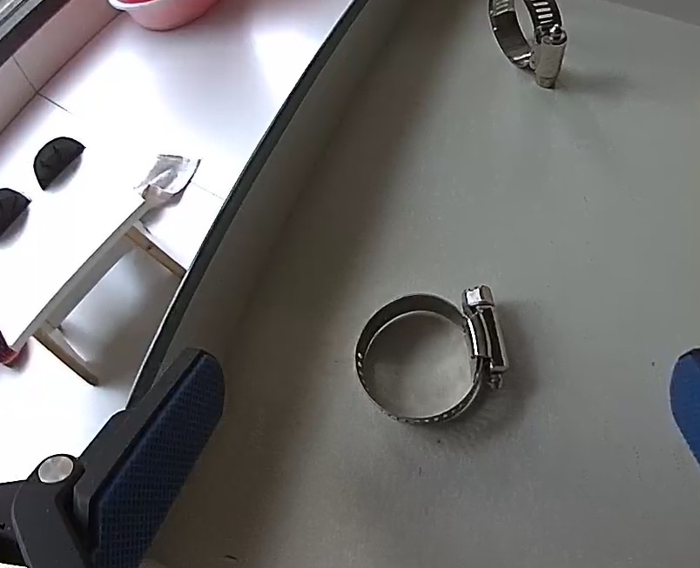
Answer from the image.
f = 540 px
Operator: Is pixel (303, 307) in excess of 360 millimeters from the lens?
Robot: No.
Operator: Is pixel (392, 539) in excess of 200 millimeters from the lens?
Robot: No.
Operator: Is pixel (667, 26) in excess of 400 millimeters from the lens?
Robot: No.
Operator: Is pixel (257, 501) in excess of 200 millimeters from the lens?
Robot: No.
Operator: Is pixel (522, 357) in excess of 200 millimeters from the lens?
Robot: No.
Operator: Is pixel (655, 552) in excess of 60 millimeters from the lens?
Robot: Yes.
